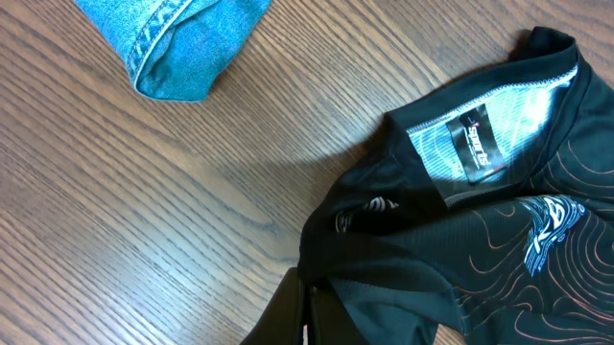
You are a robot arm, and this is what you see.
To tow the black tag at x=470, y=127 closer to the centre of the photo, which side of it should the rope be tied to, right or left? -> left
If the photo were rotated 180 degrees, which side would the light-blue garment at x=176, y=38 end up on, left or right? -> right
